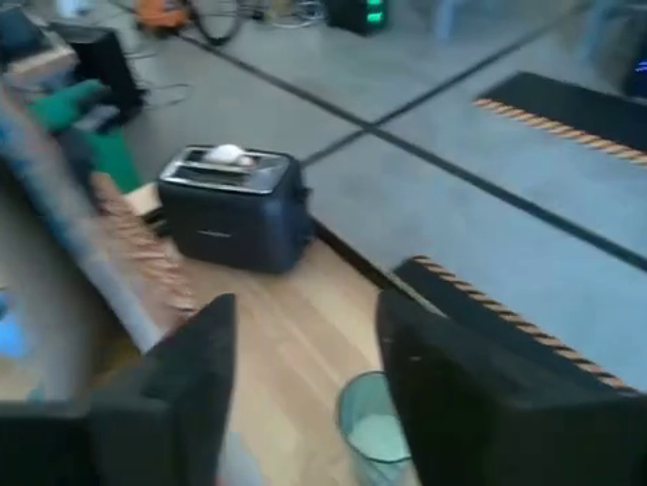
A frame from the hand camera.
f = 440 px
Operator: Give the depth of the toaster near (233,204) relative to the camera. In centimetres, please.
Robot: 66 centimetres.
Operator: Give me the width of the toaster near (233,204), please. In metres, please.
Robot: 0.25 metres.
